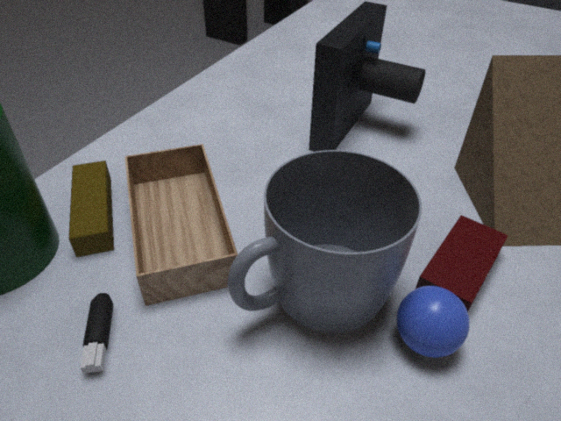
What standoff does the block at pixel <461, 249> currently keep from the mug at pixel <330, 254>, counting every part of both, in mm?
About 17 mm.
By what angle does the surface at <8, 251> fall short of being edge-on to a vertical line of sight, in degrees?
About 0 degrees.
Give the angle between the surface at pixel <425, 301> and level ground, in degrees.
About 24 degrees.
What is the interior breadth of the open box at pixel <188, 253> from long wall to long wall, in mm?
About 63 mm.
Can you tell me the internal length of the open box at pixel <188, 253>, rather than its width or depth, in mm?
About 131 mm.
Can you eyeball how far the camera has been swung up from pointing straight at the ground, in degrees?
About 47 degrees.
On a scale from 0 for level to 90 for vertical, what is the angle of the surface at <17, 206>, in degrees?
About 90 degrees.
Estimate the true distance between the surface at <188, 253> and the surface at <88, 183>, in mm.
About 107 mm.
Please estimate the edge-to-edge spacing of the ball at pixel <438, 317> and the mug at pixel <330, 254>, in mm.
About 8 mm.
